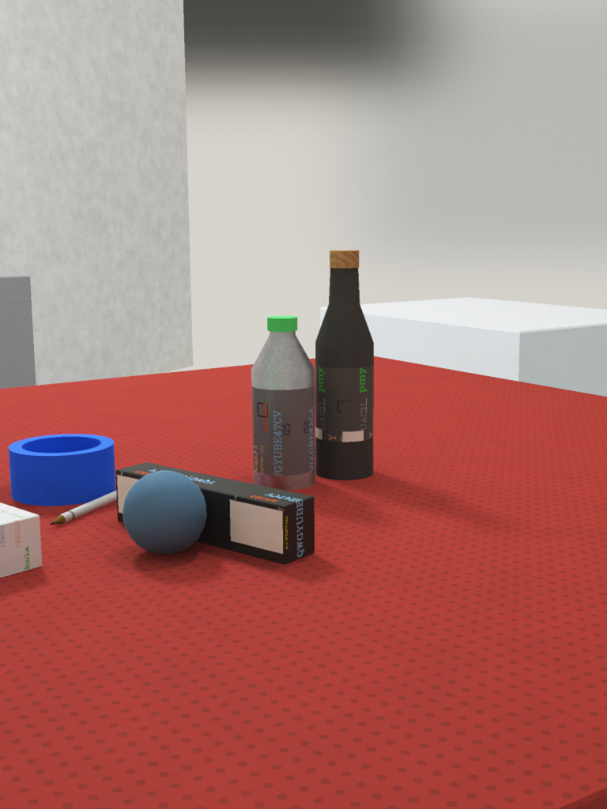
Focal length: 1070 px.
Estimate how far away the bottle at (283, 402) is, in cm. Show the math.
True size ≈ 6.1 cm
Opposite edges: (252, 403), (314, 402)
Size in pixels = √((314 - 252)² + (403 - 402)²) = 62 px
Depth = focal length · true size / size in pixels = 1070 · 6.1 / 62 = 105.3 cm
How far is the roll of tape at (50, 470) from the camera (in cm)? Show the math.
True size ≈ 9.8 cm
Opposite edges: (9, 473), (114, 466)
Size in pixels = √((114 - 9)² + (473 - 466)²) = 105 px
Depth = focal length · true size / size in pixels = 1070 · 9.8 / 105 = 99.9 cm
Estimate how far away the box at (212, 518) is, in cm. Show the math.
True size ≈ 5.9 cm
Opposite edges: (208, 544), (221, 477)
Size in pixels = √((221 - 208)² + (544 - 477)²) = 68 px
Depth = focal length · true size / size in pixels = 1070 · 5.9 / 68 = 92.8 cm
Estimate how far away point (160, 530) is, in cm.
82.3
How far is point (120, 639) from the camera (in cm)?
68.5
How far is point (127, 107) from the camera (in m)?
5.58
